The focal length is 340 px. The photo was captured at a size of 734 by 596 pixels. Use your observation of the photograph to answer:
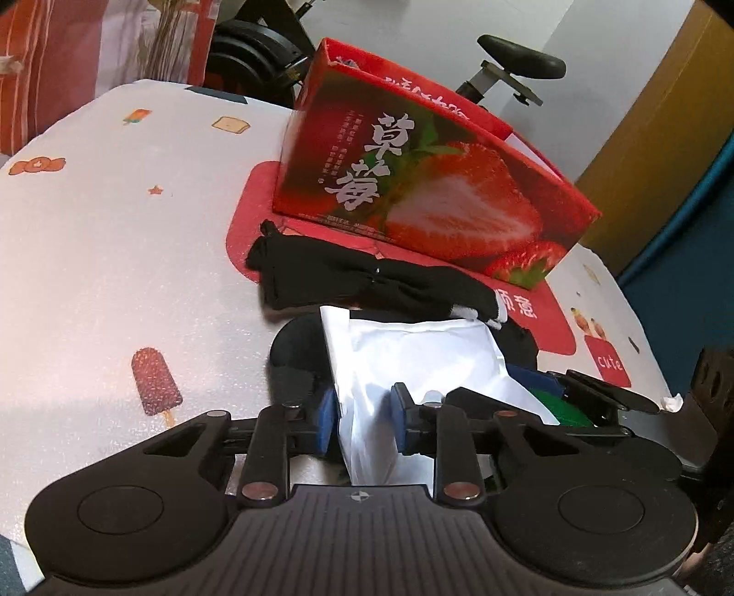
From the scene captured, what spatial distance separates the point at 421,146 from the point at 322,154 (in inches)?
2.91

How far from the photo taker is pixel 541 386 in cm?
21.0

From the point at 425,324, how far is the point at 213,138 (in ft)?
0.963

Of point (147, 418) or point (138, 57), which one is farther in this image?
point (138, 57)

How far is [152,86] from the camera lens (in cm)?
35.3

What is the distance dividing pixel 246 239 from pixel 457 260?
200mm

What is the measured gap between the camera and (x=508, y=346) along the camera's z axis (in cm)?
24.6

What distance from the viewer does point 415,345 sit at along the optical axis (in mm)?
190

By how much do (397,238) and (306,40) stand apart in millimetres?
715

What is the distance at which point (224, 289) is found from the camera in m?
0.200

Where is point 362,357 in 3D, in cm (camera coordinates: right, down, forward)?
(0.0, 2.4, 17.0)

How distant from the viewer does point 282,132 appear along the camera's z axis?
1.251 feet

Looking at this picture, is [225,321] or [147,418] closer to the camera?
[147,418]

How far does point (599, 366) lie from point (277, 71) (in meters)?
0.891

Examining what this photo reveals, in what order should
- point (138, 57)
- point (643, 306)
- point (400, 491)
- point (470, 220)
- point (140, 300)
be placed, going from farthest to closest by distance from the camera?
1. point (643, 306)
2. point (138, 57)
3. point (470, 220)
4. point (140, 300)
5. point (400, 491)

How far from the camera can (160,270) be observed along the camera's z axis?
0.187 metres

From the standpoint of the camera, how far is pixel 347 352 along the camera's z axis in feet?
0.528

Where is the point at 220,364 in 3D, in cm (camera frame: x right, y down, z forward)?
(-7.4, 2.9, 17.0)

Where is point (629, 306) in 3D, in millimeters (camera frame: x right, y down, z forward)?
(582, -4, 577)

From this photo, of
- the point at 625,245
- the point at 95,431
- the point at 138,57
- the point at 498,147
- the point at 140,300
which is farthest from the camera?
the point at 625,245

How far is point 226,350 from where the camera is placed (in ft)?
0.578

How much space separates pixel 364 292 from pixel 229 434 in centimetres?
14.4

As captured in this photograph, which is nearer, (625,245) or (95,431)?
(95,431)
